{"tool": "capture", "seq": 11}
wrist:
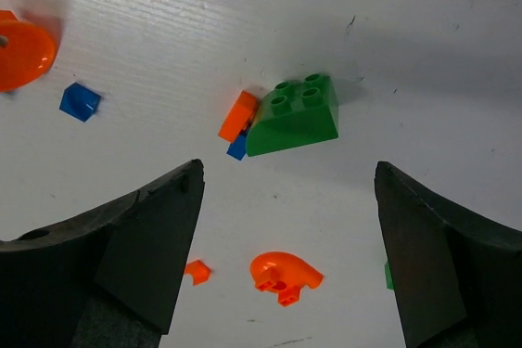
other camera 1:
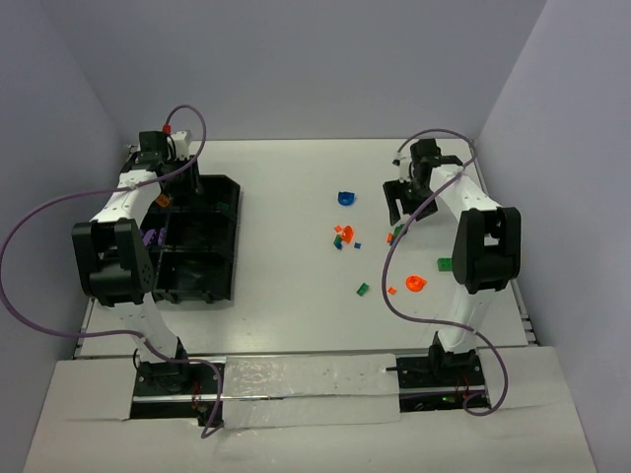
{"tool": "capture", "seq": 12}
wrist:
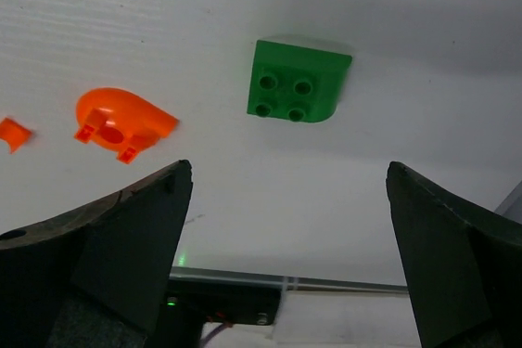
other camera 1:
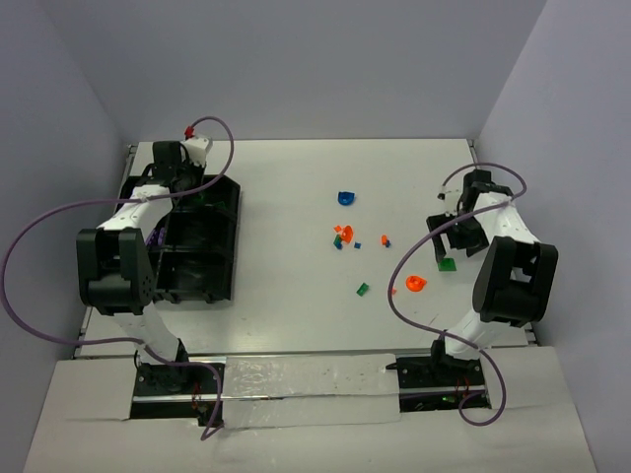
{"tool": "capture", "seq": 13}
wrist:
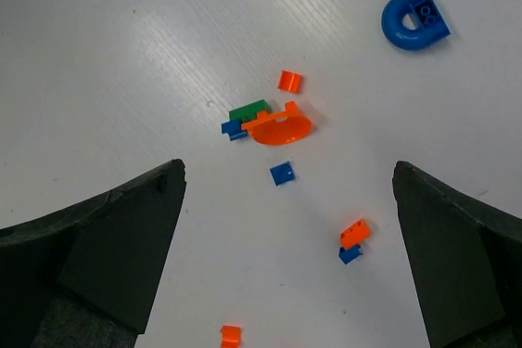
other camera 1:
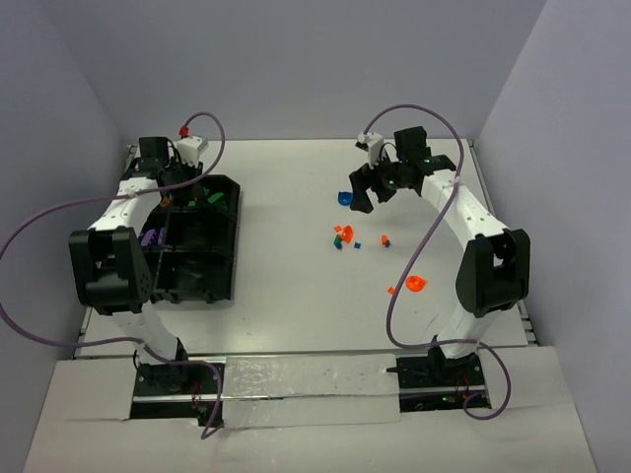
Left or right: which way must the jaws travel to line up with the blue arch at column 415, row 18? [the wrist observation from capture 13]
Compared with the jaws, the blue arch at column 415, row 18 is off to the right.
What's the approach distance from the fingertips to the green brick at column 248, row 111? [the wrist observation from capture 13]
Along the tool axis, the green brick at column 248, row 111 sits beyond the tool tip by 4.5 in.
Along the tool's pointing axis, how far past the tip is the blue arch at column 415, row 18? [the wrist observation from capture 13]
Depth-wise, along the approach, the blue arch at column 415, row 18 lies in front of the fingers by 5.9 in.
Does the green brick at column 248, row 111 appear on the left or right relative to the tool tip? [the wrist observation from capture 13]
Relative to the end effector, the green brick at column 248, row 111 falls on the left.
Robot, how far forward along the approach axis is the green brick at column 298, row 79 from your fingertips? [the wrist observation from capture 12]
Along the tool axis, the green brick at column 298, row 79 sits beyond the tool tip by 1.5 in.
